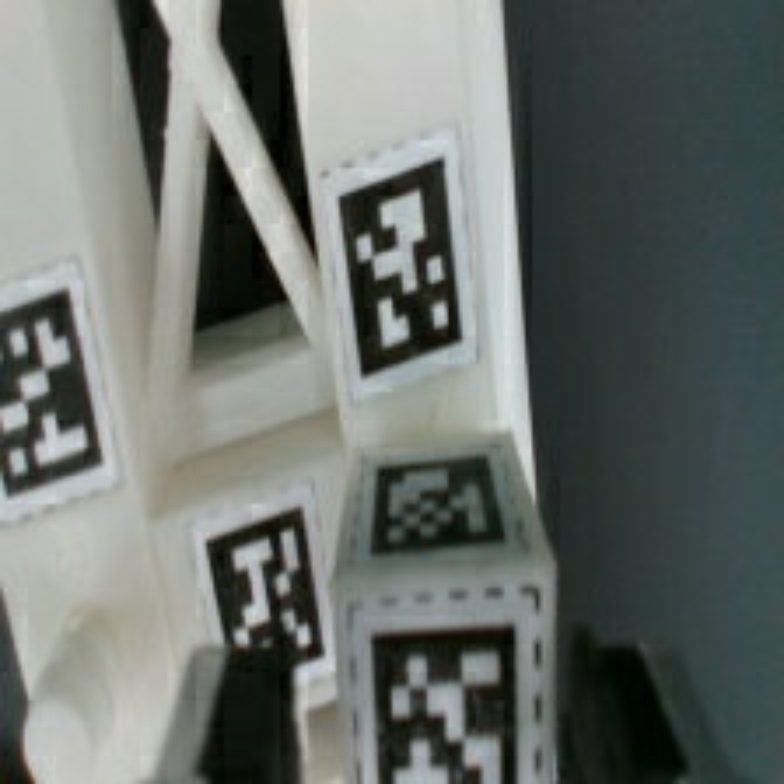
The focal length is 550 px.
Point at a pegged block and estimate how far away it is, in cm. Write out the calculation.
Location: (446, 579)
Edge pixels: (337, 609), (554, 609)
Size in pixels = 554 - 337 = 217 px
Actual size ≈ 3.0 cm
Distance from the camera = focal length * actual size / size in pixels = 550 * 3.0 / 217 = 7.6 cm
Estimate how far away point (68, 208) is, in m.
0.10
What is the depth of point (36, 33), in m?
0.10
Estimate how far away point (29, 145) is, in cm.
9.8
